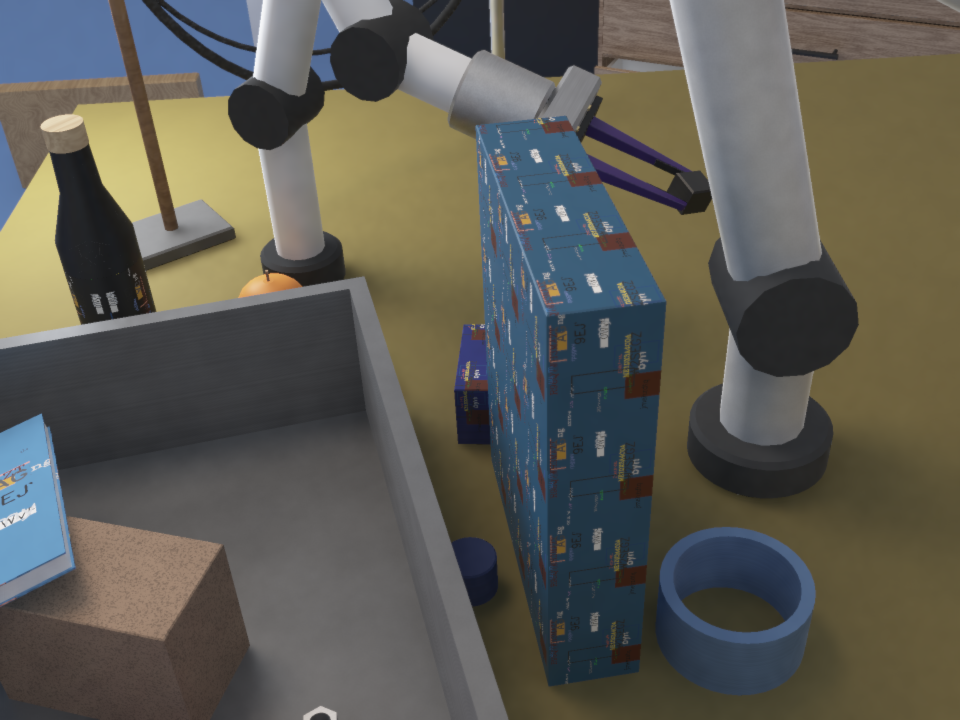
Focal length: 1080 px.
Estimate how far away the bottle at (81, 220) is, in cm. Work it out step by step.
True size ≈ 5.0 cm
Opposite edges: (56, 227), (121, 209)
Apparent size = √((121 - 56)² + (227 - 209)²) = 67 px
Distance = focal length · true size / apparent size = 1080 · 5.0 / 67 = 80.6 cm
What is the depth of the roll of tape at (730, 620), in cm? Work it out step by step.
True size ≈ 10.2 cm
Opposite edges: (716, 691), (748, 530)
Apparent size = √((748 - 716)² + (691 - 530)²) = 164 px
Distance = focal length · true size / apparent size = 1080 · 10.2 / 164 = 67.2 cm
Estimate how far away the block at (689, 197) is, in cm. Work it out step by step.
True size ≈ 3.2 cm
Opposite edges: (686, 172), (692, 213)
Apparent size = √((692 - 686)² + (213 - 172)²) = 41 px
Distance = focal length · true size / apparent size = 1080 · 3.2 / 41 = 84.3 cm
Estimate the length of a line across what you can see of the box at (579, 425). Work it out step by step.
True size ≈ 34.1 cm
Opposite edges: (565, 116), (592, 679)
Apparent size = √((592 - 565)² + (679 - 116)²) = 564 px
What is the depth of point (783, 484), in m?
0.766
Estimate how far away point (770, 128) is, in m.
0.626
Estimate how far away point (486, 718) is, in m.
0.504
